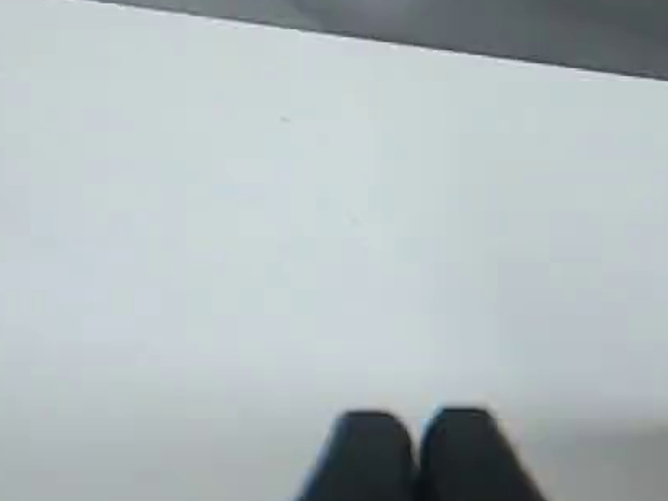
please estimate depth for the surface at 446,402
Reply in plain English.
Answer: Its depth is about 18 in.
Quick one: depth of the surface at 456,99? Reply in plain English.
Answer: That's 25 in.
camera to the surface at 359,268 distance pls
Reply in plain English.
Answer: 20 in, roughly.
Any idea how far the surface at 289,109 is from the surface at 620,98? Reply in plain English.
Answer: 7 in or so.
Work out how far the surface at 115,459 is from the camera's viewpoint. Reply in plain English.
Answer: Its depth is about 16 in.
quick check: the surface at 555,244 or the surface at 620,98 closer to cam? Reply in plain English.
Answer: The surface at 555,244 is closer to the camera.
